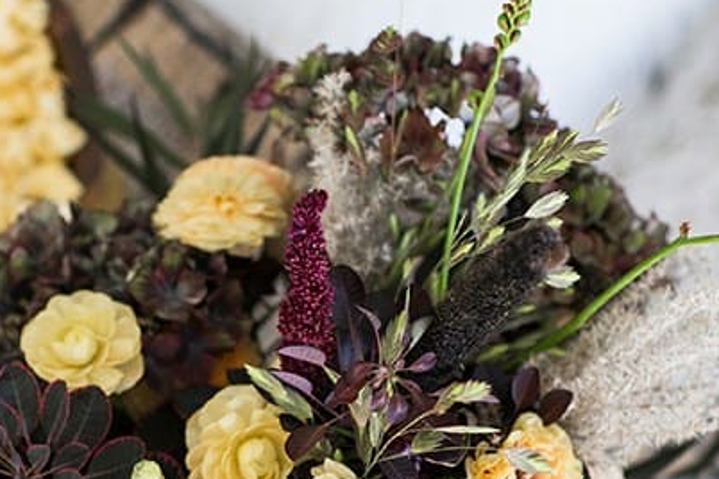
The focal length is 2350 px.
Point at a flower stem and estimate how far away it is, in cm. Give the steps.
Pixel: (464, 168)
Opposite edges: (435, 299), (499, 42)
Span in pixels = √((499 - 435)² + (299 - 42)²) = 265 px
Actual span ≈ 11.1 cm
Distance = focal length × actual span / span in pixels = 2350 × 11.1 / 265 = 98.4 cm
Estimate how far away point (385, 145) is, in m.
1.045
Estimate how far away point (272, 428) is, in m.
1.001
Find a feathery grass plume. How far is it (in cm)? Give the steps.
Pixel: (347, 186)
Opposite edges: (321, 79), (372, 281)
Span in pixels = √((372 - 321)² + (281 - 79)²) = 208 px
Actual span ≈ 9.4 cm
Distance = focal length × actual span / span in pixels = 2350 × 9.4 / 208 = 106.2 cm
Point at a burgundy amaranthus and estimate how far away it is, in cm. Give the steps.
Pixel: (308, 279)
Opposite edges: (299, 370), (308, 192)
Span in pixels = √((308 - 299)² + (370 - 192)²) = 178 px
Actual span ≈ 7.3 cm
Distance = focal length × actual span / span in pixels = 2350 × 7.3 / 178 = 96.4 cm
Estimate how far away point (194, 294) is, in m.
1.104
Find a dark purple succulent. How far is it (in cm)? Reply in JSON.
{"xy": [20, 472], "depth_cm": 100.4}
